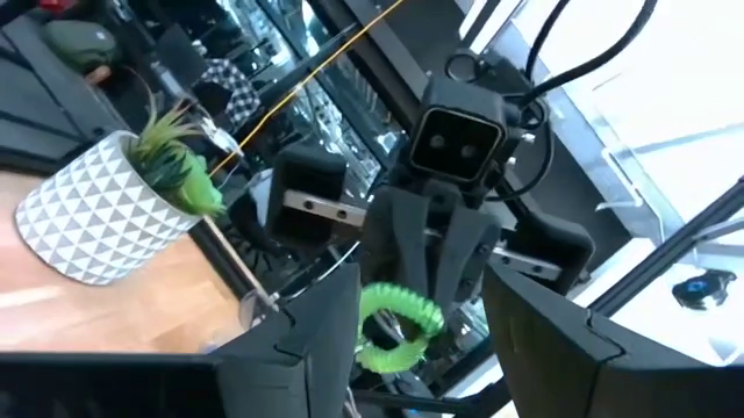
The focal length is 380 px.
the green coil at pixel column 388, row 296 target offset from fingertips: Left by 0.5 centimetres; down by 3.1 centimetres; forward by 3.8 centimetres
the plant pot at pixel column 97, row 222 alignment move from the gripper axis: Left by 29.2 centimetres; down by 8.2 centimetres
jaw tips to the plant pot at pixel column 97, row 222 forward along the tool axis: 25.2 centimetres
